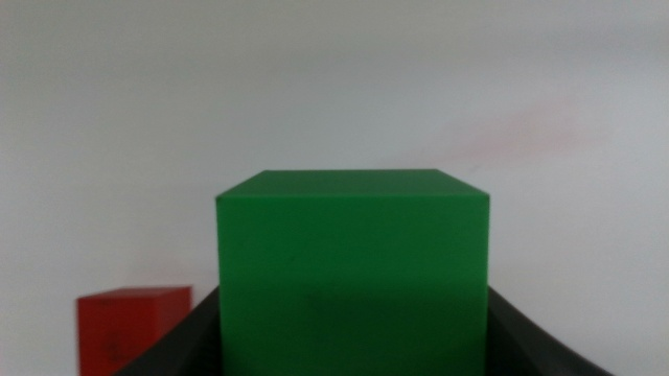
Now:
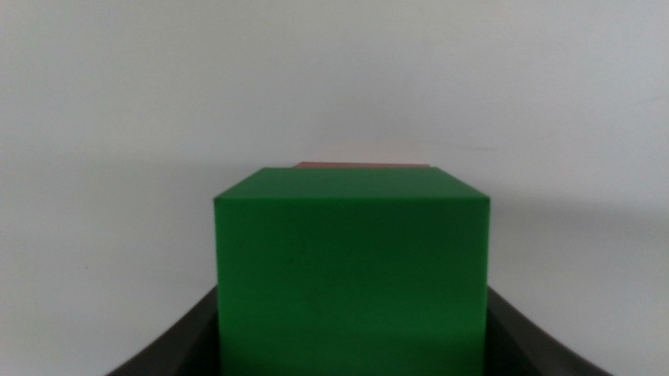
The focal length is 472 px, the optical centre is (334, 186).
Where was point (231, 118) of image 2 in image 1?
[80, 258]
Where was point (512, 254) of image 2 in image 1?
hidden
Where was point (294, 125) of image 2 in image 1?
[115, 259]
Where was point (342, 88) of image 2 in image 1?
[140, 236]
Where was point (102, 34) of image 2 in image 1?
[13, 218]
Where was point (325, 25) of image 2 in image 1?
[130, 204]
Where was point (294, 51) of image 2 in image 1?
[114, 219]
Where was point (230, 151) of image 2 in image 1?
[80, 277]
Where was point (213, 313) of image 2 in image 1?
on the gripper
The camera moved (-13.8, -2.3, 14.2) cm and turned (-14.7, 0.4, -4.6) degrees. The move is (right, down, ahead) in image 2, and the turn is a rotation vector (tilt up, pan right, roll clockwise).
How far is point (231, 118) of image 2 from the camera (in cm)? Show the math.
In image 1: (80, 258)
Lens distortion: small
With the camera's turn undone = (80, 258) rotated by (14.7, -0.4, 4.6) degrees = (76, 115)
Shift in x = 76 − 231 = -155 px
Pixels from centre = 76 − 334 = -258 px
Depth = (focal length × move right − pixels from centre × move ahead) ÷ shift = (472 × (-13.8) − (-258) × 14.2) ÷ (-155) = (-6513.6 − (-3663.6)) ÷ (-155) = -2850 ÷ (-155) = 18.4 cm
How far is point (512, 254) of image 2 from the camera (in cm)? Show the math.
In image 1: hidden, so can't triangulate
Estimated depth ≈ 18.6 cm
